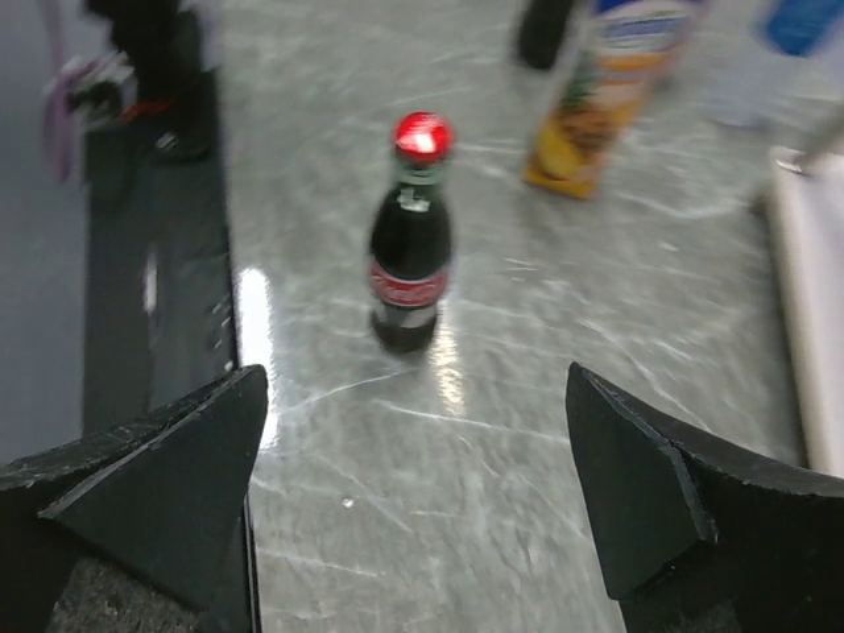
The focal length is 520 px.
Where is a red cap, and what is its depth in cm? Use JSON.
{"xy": [423, 132], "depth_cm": 23.4}
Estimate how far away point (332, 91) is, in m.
0.549
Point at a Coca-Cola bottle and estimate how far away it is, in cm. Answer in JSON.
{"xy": [412, 231], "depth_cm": 28.6}
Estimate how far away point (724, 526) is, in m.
0.066
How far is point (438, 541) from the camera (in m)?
0.398
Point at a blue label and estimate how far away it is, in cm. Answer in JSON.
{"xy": [798, 25], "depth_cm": 46.3}
